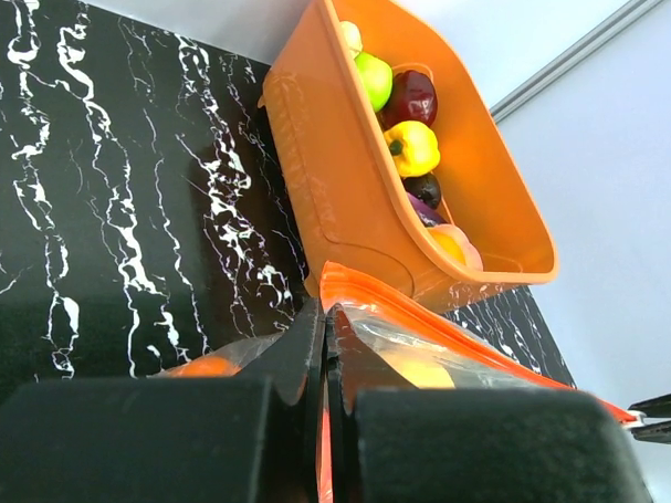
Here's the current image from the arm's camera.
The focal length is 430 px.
> Based on this photo, what's the distance between pixel 411,127 and pixel 572,360 in centimeters? No need to be exact. Just the number.
55
> Tell me the distance between the camera and pixel 411,127. Report lengths in centimeters. No need to be exact. Just the number.
56
> Depth of pixel 597,261 from the viewer in centimeters? No need to be exact. Just the number.
79
> whether pixel 108,158 is farther from the viewer than pixel 597,61
No
> How far into the scene is pixel 21,362, counting from the camera in centimeters? No need to be exact. Just the number.
27
> What's the distance from my viewpoint to pixel 572,360 in centimeters? No need to be exact. Just the number.
79
> Distance of pixel 455,221 from the lens in centimeters? No need to be exact. Just the number.
60
